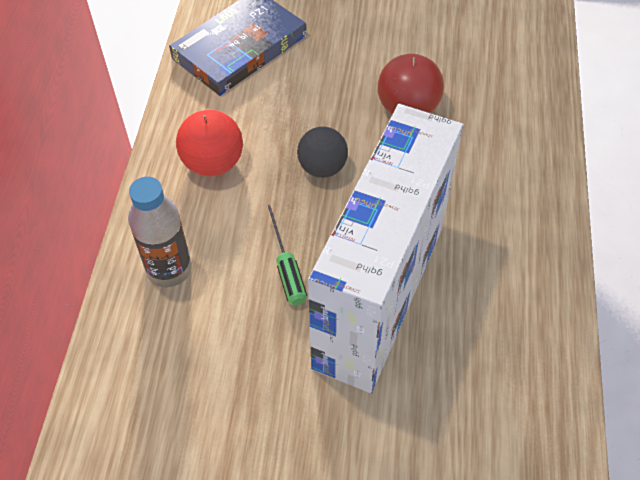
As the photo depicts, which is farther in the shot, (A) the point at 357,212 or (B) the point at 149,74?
(B) the point at 149,74

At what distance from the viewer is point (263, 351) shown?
813mm

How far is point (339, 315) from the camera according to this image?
687mm

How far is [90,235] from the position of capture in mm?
1789

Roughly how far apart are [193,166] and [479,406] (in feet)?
1.285

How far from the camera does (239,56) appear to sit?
100.8 centimetres

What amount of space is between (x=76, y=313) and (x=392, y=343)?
1.110 meters

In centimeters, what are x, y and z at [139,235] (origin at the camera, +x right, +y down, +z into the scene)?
(-17.0, -0.4, 78.0)

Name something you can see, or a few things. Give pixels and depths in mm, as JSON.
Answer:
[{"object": "ball", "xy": [322, 152], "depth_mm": 889}]

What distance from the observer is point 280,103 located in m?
0.997

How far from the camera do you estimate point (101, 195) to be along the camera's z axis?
1833 millimetres

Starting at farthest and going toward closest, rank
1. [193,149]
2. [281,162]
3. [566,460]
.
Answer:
[281,162] → [193,149] → [566,460]

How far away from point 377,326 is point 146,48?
1.762 metres

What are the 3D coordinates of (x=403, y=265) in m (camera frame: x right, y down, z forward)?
(0.069, 0.021, 0.687)

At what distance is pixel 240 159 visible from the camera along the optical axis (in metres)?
0.949

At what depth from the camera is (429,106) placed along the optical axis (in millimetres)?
941

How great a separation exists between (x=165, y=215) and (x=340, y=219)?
0.181m

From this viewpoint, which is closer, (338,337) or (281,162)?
(338,337)
